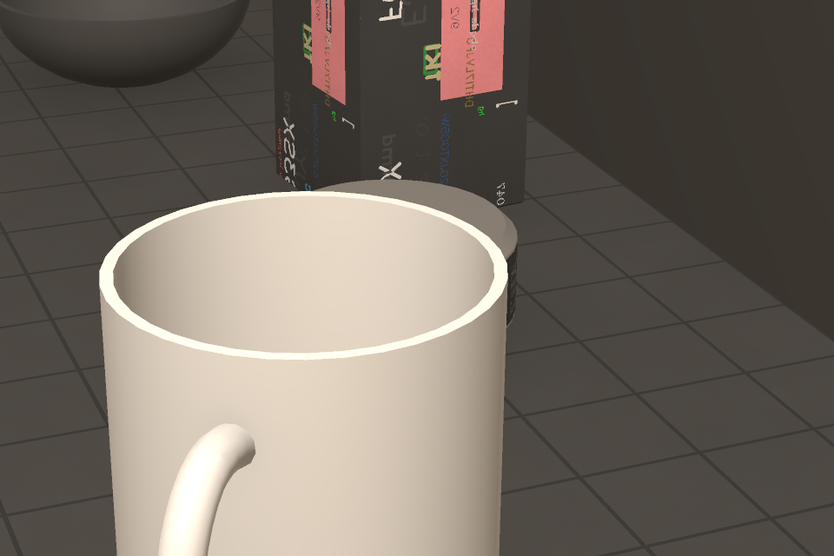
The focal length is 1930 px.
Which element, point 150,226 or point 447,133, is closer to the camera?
point 150,226

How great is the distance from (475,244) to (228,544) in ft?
0.300

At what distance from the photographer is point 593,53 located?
138.8 centimetres

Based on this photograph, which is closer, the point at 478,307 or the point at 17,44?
the point at 478,307

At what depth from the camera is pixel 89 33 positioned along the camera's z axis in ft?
2.716

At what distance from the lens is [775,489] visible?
1.826ft

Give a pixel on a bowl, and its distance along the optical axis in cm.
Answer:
(121,42), 83.1 cm

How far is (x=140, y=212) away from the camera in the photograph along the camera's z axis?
74.0 cm

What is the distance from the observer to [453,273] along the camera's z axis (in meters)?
0.458

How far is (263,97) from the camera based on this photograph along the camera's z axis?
862mm

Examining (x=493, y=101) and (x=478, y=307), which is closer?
(x=478, y=307)

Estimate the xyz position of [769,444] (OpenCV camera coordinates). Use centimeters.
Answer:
(10.6, 5.0, 58.1)

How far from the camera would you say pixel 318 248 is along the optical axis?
1.556ft

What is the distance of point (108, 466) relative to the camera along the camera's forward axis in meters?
0.565

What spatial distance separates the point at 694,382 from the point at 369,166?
16.0cm

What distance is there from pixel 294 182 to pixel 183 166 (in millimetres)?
52

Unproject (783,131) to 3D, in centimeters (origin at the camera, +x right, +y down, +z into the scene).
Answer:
(22.2, -8.9, 116.8)

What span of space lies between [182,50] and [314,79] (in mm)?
136
